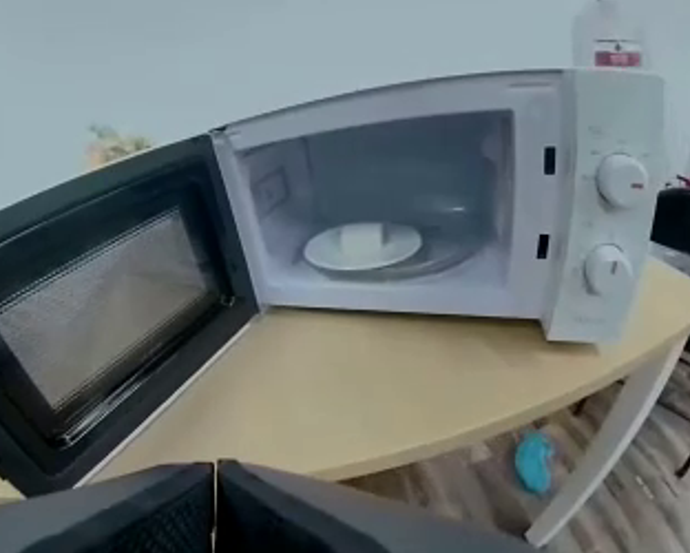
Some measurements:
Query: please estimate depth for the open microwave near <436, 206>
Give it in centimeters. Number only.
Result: 59.0
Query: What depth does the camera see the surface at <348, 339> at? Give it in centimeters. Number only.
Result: 38.9
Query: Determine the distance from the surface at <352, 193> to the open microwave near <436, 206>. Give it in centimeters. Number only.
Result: 14.5
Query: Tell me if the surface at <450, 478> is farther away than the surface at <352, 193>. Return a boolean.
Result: true
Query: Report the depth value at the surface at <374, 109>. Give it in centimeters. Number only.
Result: 29.7
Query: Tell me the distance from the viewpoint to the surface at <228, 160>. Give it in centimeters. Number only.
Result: 34.9
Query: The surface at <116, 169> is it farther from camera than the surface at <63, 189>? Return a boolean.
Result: true
